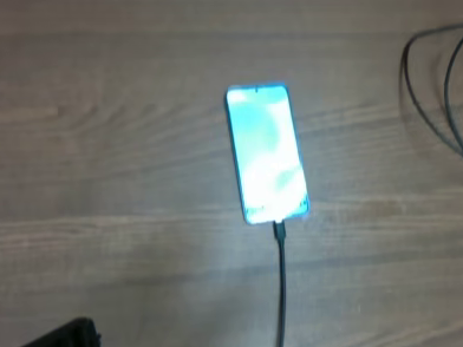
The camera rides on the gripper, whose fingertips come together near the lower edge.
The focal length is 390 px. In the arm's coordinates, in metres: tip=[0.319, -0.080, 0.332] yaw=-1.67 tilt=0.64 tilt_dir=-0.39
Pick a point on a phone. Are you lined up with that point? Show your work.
Phone: pixel (262, 128)
Where the gripper would land, going straight down: (219, 280)
Error right in the image ≈ 0.044 m
Error up in the image ≈ 0.175 m
Image right, in the arm's axes = (cos(yaw), sin(yaw)) = (cos(-1.67), sin(-1.67)) = (-0.099, -0.995)
Image up, in the arm's axes = (-sin(yaw), cos(yaw)) = (0.995, -0.099)
Move = error right × image right + error up × image up = 0.044 × (-0.099, -0.995) + 0.175 × (0.995, -0.099) = (0.170, -0.061) m
New position = tip + move = (0.319, -0.080) + (0.170, -0.061) = (0.489, -0.141) m
Distance to move = √(0.170² + (-0.061)²) = 0.181 m
Lined up (within 0.02 m)? 0.181 ≥ 0.02, so no
